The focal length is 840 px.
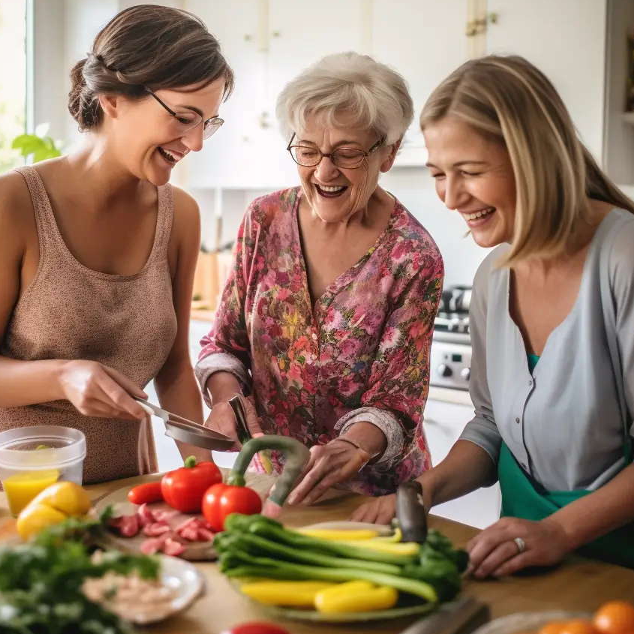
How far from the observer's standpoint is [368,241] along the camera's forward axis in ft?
5.61

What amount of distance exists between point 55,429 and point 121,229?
439 mm

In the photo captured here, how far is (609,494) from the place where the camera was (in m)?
1.20

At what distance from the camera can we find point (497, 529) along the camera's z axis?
113 centimetres

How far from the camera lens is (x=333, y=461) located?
1.40 m

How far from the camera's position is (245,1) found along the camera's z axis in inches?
154

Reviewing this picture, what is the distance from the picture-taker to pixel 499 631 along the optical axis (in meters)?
0.87

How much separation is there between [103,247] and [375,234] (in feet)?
1.77

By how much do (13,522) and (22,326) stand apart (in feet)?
1.28

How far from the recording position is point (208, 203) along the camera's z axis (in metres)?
4.36

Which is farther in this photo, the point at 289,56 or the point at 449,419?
the point at 289,56

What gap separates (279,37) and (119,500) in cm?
292

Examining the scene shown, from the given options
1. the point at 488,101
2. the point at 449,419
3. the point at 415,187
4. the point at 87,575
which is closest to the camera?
the point at 87,575

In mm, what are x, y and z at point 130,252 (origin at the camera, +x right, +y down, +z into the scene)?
(-367, -127, 1660)

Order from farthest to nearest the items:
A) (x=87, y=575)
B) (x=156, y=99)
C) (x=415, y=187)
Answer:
(x=415, y=187) → (x=156, y=99) → (x=87, y=575)

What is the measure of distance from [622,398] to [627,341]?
0.09m

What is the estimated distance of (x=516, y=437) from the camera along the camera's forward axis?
135cm

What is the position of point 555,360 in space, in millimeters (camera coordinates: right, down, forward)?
(369, 67, 1297)

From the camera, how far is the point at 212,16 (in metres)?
4.03

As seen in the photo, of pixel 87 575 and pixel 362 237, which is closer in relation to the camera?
pixel 87 575

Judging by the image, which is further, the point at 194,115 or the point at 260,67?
the point at 260,67

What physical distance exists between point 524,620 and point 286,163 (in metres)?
3.15

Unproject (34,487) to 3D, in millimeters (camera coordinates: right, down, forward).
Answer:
(-435, 262, 1306)
